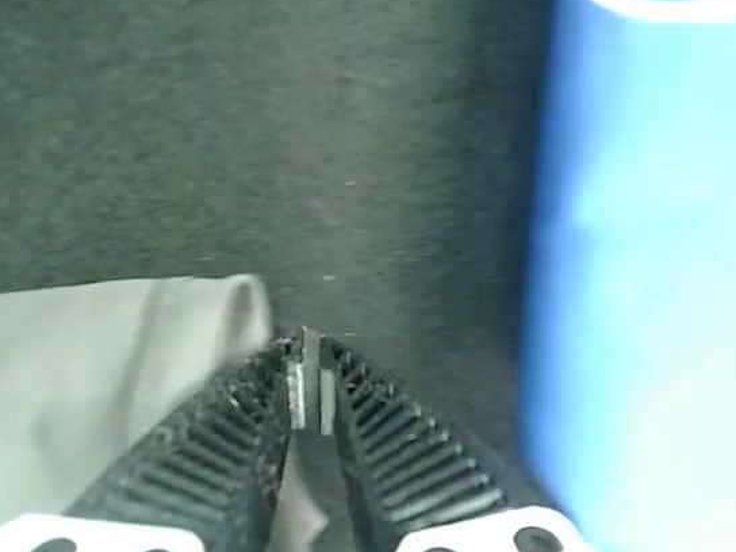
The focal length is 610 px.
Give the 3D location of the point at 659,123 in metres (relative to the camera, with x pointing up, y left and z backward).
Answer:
(0.023, -0.044, -0.093)

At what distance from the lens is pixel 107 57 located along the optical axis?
0.435ft

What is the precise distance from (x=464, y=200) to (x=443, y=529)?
7.8 centimetres

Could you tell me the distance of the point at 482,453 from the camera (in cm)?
9.6

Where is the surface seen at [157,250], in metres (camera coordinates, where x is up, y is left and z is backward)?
(0.006, 0.049, -0.142)

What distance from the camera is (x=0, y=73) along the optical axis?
0.133m

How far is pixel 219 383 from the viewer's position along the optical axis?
112 mm

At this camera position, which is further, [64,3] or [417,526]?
[64,3]

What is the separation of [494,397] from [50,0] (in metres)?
0.135

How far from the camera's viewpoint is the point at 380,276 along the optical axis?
0.143 meters

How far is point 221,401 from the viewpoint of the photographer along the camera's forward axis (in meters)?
0.108

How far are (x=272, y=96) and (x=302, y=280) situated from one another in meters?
0.042

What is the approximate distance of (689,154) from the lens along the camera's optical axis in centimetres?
9.2

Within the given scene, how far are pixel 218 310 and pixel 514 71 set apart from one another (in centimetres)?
8.4

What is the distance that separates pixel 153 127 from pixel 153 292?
3.7 cm

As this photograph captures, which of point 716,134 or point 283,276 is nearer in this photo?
point 716,134

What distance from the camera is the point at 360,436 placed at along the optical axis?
101mm

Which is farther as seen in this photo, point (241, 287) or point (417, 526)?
point (241, 287)

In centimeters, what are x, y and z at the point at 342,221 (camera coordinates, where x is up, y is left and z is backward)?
(1.3, 0.6, -14.0)

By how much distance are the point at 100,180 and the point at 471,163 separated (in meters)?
0.084

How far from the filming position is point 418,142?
0.136 meters
